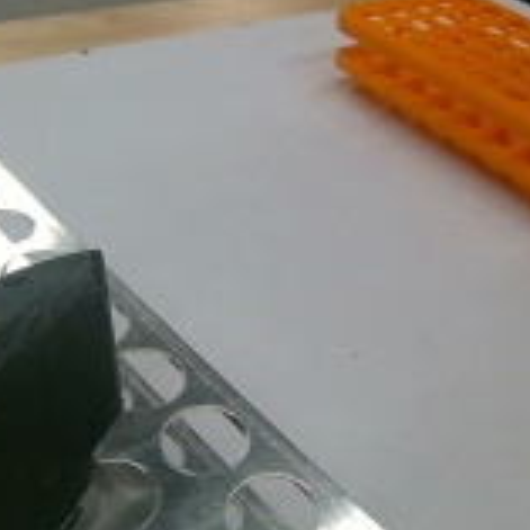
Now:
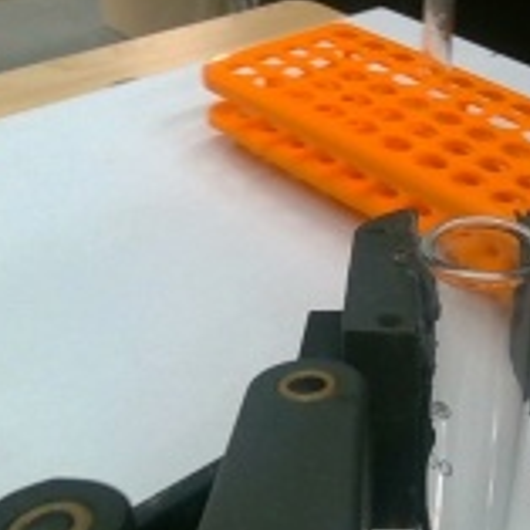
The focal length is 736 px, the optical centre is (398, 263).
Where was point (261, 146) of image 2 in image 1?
[385, 89]
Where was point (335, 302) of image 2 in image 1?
[454, 230]
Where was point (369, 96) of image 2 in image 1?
[490, 53]
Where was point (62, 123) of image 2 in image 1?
[200, 51]
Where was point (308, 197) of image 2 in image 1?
[423, 140]
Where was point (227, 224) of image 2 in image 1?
[351, 154]
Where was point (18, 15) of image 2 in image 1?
out of view
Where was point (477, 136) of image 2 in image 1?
out of view
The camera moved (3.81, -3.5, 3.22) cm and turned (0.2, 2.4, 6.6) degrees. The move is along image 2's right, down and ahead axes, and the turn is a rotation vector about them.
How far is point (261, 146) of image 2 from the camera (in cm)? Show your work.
In image 1: (385, 89)
Lens distortion: small
Without the rotation = (385, 89) rotated by (-0.2, -2.4, -6.6) degrees = (334, 96)
Disparity in x = 334 - 261 = 73 px
Pixels from centre = 334 - 398 = -64 px
Depth = (focal length × move right - pixels from centre × move ahead) / disparity = (736 × 3.81 - (-64) × 3.22) / 73 = (2804.16 - (-206.08)) / 73 = 3010.24 / 73 = 41.2 cm
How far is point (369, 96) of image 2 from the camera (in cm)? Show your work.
In image 1: (490, 53)
Lens distortion: small
Without the rotation = (490, 53) rotated by (-0.2, -2.4, -6.6) degrees = (434, 49)
Disparity in x = 434 - 369 = 65 px
Pixels from centre = 434 - 398 = 36 px
Depth = (focal length × move right - pixels from centre × move ahead) / disparity = (736 × 3.81 - 36 × 3.22) / 65 = (2804.16 - 115.92) / 65 = 2688.24 / 65 = 41.4 cm
